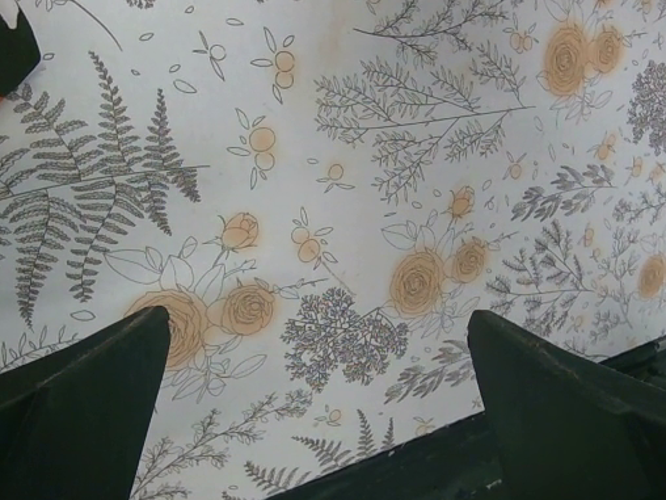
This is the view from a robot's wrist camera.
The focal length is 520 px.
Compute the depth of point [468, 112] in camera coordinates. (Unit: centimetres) 29.7 cm.
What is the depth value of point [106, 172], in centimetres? 20.8 cm.
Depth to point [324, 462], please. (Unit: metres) 0.301 m.
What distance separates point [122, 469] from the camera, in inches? 4.5 in.
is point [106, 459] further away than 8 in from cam No.
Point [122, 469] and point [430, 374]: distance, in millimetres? 243 mm.
